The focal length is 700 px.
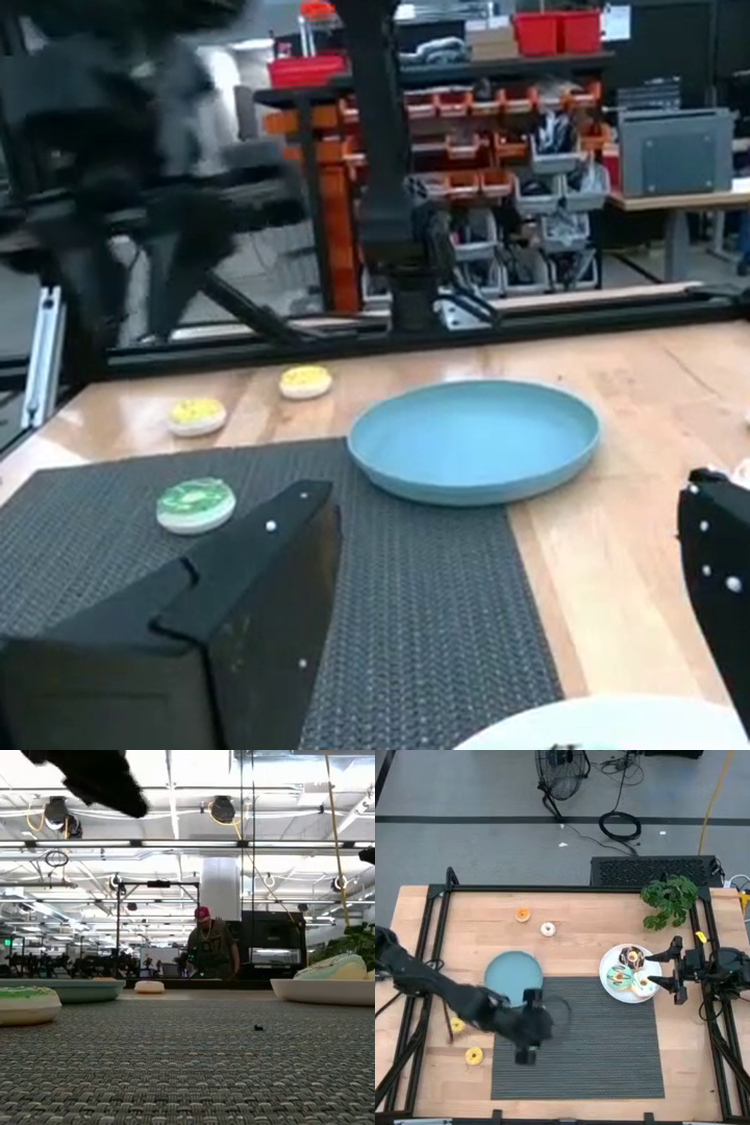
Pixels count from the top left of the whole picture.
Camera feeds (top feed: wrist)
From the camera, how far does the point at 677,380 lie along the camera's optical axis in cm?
58.2

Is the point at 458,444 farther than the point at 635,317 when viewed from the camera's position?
No

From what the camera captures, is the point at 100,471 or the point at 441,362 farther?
the point at 441,362

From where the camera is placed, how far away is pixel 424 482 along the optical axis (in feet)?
1.43

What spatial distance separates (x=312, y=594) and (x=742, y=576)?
53 millimetres

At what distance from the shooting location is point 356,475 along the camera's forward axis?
19.34 inches

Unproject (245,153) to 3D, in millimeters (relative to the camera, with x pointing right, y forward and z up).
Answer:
(-64, 362, 112)

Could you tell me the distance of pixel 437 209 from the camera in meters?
0.72

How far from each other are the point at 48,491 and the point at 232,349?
0.28 metres

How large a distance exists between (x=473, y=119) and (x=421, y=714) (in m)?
2.31

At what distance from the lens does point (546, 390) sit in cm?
54.9

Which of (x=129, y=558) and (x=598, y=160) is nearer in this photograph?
(x=129, y=558)

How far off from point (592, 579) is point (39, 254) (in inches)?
13.51

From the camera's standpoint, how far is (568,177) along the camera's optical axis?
2.38 m

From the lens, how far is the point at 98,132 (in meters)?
0.35

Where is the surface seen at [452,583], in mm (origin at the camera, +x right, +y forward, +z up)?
(41, 365, -110)

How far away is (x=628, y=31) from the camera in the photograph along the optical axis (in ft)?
12.00
